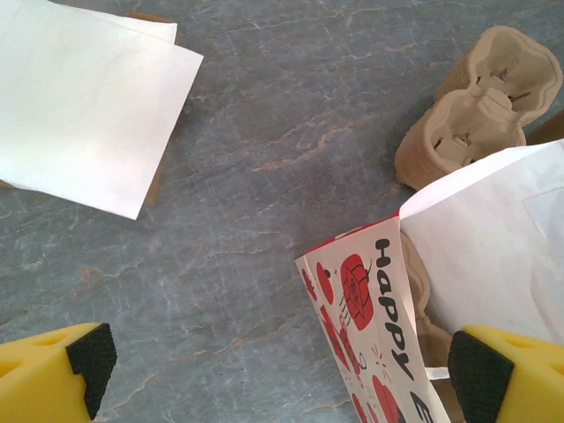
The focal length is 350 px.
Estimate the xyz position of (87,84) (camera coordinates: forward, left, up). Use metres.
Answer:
(0.364, 0.201, 0.136)

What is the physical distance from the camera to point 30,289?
0.364 metres

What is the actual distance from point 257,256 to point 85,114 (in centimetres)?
23.8

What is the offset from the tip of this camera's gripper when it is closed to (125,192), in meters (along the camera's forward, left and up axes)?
(0.248, 0.151, 0.054)

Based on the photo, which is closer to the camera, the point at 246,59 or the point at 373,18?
the point at 246,59

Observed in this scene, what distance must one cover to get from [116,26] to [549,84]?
49.3 cm

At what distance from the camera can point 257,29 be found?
479 mm

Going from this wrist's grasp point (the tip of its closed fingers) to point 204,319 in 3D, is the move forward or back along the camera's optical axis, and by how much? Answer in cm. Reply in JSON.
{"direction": "forward", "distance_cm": 28.8}

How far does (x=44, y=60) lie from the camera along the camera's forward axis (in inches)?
14.31

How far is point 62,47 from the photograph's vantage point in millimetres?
369

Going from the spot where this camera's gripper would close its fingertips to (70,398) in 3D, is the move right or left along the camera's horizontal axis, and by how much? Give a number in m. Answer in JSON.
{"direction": "left", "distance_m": 0.047}

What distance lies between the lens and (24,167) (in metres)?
0.336

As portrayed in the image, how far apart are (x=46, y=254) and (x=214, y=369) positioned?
0.728 ft

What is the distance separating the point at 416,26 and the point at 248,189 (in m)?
0.366

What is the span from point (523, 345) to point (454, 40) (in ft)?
1.888

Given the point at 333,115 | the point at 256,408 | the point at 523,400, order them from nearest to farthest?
1. the point at 523,400
2. the point at 256,408
3. the point at 333,115

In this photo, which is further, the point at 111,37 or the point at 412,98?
the point at 412,98

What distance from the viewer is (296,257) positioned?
41.3cm

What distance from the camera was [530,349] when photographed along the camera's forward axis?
0.074m

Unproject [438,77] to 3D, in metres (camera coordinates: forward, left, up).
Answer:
(0.504, -0.236, 0.197)

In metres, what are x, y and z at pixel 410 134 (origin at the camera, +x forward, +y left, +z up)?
(0.392, -0.150, 0.088)

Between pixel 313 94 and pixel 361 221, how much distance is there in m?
0.183

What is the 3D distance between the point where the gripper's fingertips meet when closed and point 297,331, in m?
0.317

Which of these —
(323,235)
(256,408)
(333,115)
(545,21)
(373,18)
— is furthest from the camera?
(545,21)

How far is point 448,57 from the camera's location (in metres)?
0.516

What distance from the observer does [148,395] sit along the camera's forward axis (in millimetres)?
357

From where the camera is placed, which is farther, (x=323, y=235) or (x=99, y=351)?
(x=323, y=235)
